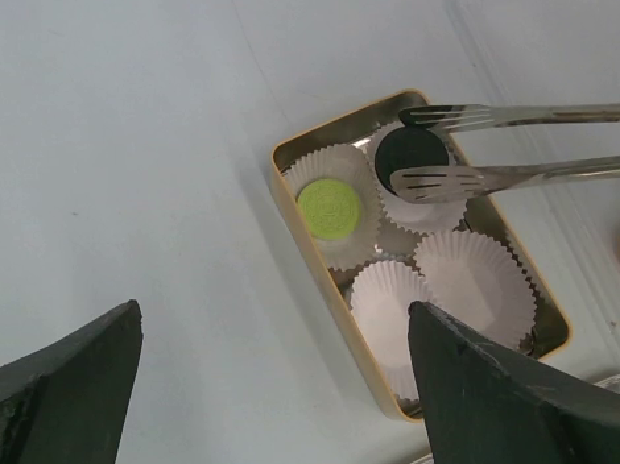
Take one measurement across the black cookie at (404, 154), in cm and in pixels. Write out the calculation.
Actual size: about 4.5 cm
Edges: (375, 169), (439, 138)
Size in pixels = sqrt((439 - 375)^2 + (169 - 138)^2) = 71 px
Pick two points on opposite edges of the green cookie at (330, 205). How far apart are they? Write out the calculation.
Actual size: about 4.6 cm
Edges: (317, 179), (346, 237)
Size in pixels = sqrt((346 - 317)^2 + (237 - 179)^2) = 65 px
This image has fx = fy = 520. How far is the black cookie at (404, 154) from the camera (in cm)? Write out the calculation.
Distance = focal length * actual size / size in pixels = 520 * 4.5 / 71 = 33.0 cm
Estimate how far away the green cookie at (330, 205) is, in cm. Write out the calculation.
Distance = focal length * actual size / size in pixels = 520 * 4.6 / 65 = 36.8 cm
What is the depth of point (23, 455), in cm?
8.2
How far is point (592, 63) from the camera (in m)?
0.405
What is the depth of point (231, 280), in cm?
35.9
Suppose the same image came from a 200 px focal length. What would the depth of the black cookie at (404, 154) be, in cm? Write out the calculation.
Distance = focal length * actual size / size in pixels = 200 * 4.5 / 71 = 12.7 cm
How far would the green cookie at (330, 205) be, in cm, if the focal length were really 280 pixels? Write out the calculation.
Distance = focal length * actual size / size in pixels = 280 * 4.6 / 65 = 19.8 cm
